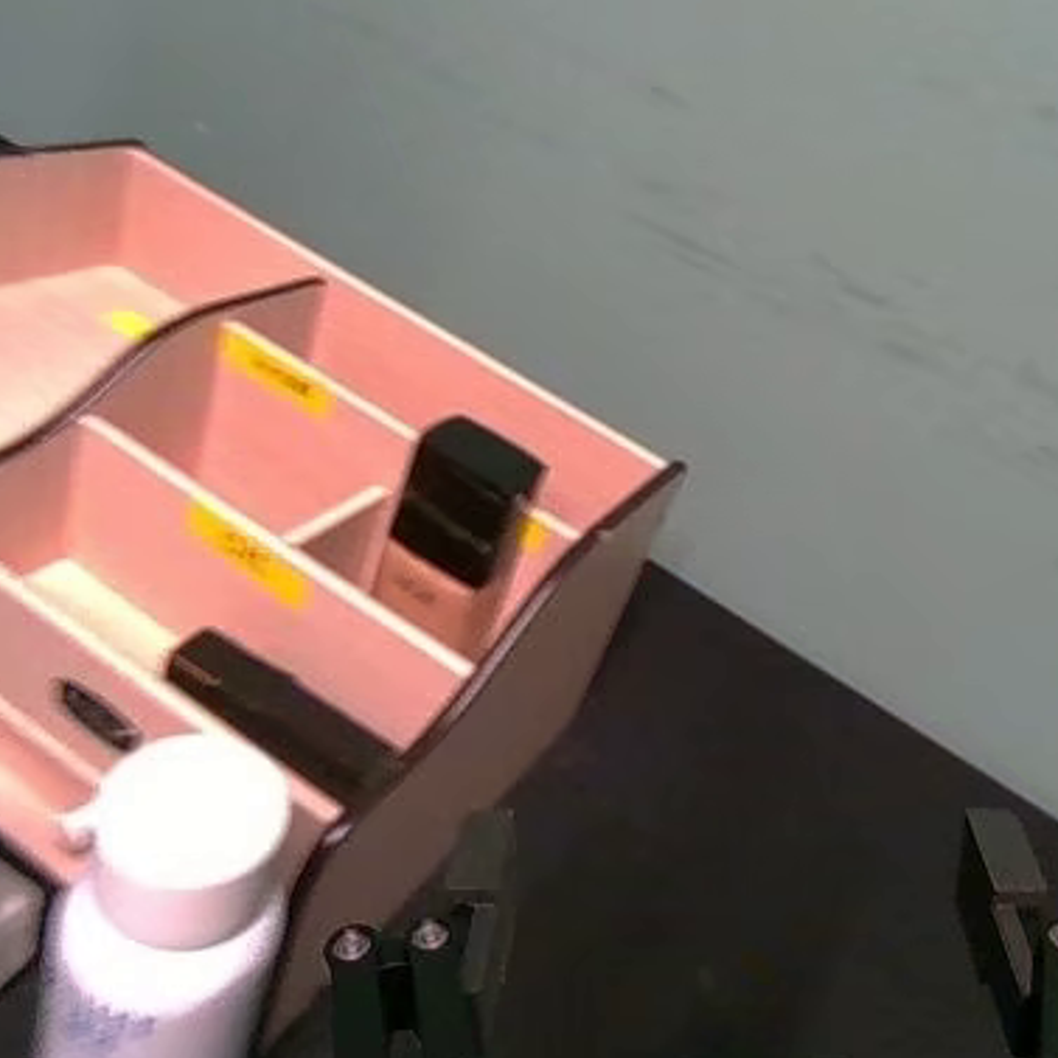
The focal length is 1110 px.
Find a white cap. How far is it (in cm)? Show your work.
Pixel: (186, 815)
Endpoints: (152, 742), (229, 935)
Size in pixels = √((229 − 152)² + (935 − 742)²) = 208 px
Actual size ≈ 4.1 cm
Depth = focal length × actual size / size in pixels = 1110 × 4.1 / 208 = 21.9 cm
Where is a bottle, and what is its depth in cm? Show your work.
Pixel: (164, 941)
Endpoints: (46, 940), (269, 966)
Size in pixels = √((269 − 46)² + (966 − 940)²) = 225 px
Actual size ≈ 4.4 cm
Depth = focal length × actual size / size in pixels = 1110 × 4.4 / 225 = 21.7 cm
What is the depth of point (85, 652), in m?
0.303
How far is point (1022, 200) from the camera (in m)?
0.471
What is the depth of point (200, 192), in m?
0.453
